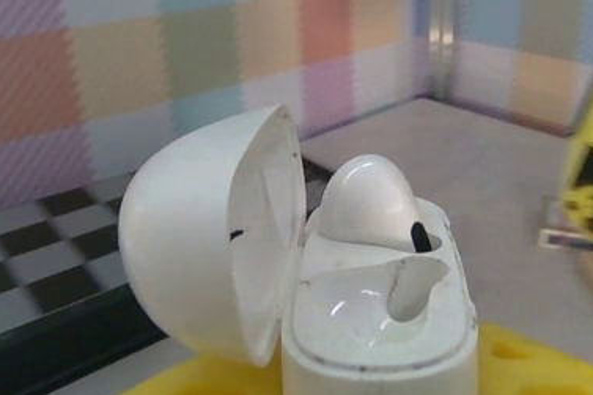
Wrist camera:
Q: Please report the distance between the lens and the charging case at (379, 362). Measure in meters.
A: 0.055 meters
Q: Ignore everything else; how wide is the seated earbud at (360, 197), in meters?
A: 0.012 meters
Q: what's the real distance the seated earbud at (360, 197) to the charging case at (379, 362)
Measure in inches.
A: 1.1 inches
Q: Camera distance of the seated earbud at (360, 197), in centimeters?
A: 7.9 centimeters
